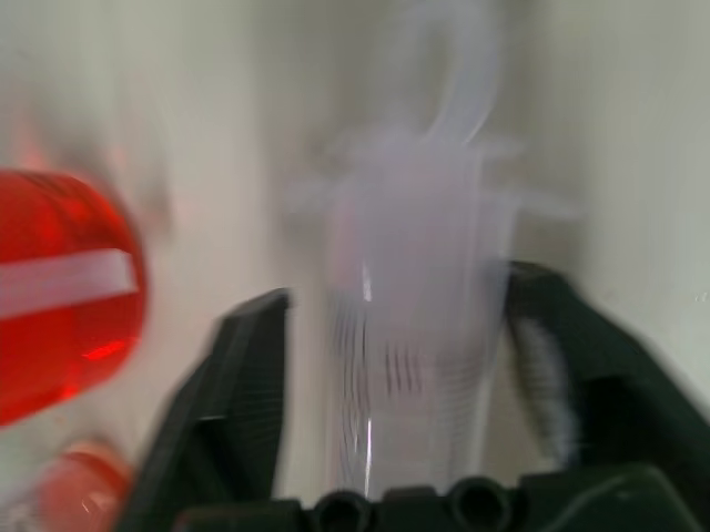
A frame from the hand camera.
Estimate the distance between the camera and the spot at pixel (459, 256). Roughly 8.8 cm
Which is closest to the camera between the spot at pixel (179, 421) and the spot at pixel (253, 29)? The spot at pixel (179, 421)
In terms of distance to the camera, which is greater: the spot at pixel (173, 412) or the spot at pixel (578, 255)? The spot at pixel (578, 255)
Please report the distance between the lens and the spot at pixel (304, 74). Roughly 12.1 cm
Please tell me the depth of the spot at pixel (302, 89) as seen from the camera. Roughly 12.2 cm
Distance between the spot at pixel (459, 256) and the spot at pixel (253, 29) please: Roughly 9.1 cm
